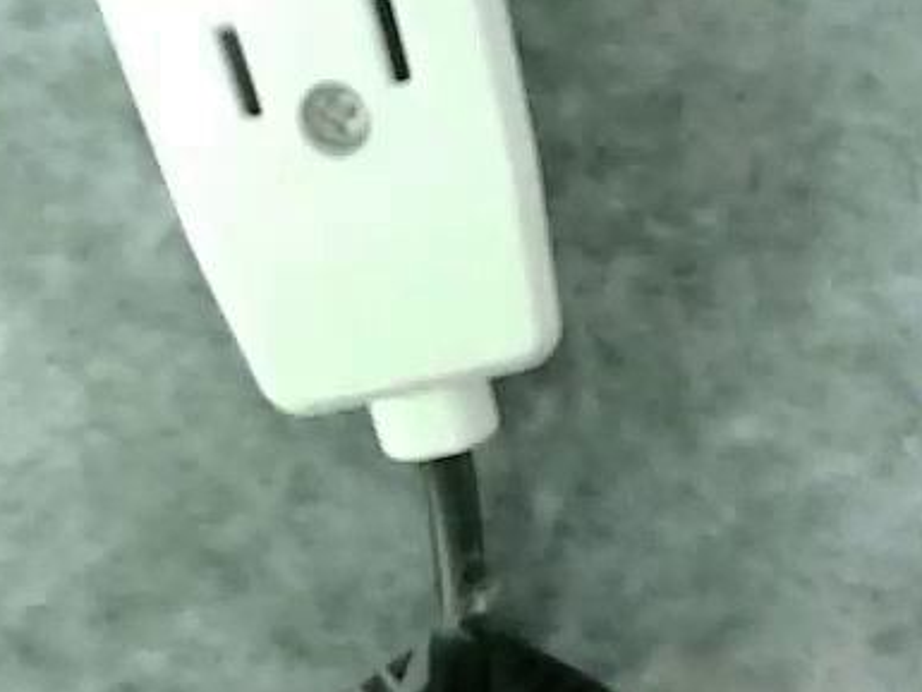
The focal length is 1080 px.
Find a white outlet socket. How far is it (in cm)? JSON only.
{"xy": [334, 144], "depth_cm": 8.6}
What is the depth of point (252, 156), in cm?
8.5
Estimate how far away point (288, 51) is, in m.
0.08
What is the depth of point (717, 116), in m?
0.11
